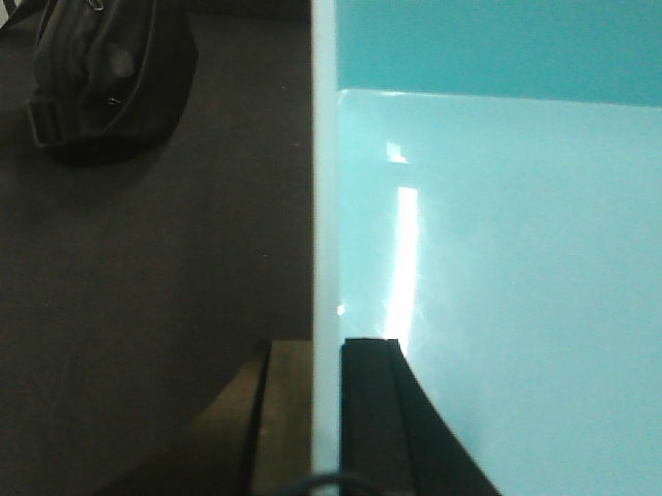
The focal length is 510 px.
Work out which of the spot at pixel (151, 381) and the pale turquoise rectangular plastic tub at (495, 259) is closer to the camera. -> The pale turquoise rectangular plastic tub at (495, 259).
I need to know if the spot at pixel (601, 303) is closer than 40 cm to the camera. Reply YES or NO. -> YES.
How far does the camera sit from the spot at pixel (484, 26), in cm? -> Roughly 20.5 cm.
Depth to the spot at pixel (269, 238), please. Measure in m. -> Roughly 0.559 m.
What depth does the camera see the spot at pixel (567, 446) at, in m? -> Roughly 0.197 m.
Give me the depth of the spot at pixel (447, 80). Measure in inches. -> Roughly 8.7 in.
